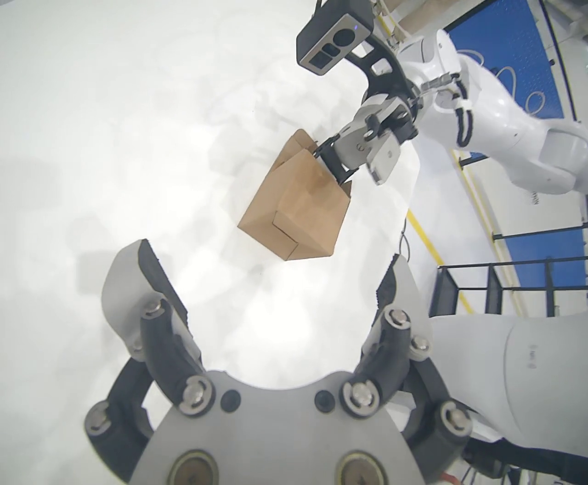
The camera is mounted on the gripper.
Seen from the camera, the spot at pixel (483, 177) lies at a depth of 270.5 centimetres.
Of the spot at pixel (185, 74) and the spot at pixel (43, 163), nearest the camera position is the spot at pixel (43, 163).
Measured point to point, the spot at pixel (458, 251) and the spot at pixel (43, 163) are 296.9 centimetres apart.
